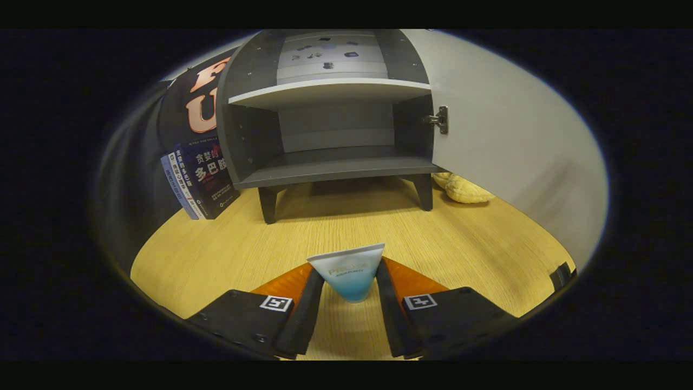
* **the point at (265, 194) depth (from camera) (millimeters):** 307
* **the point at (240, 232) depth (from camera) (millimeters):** 288
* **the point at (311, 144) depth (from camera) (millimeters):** 533
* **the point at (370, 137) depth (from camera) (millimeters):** 545
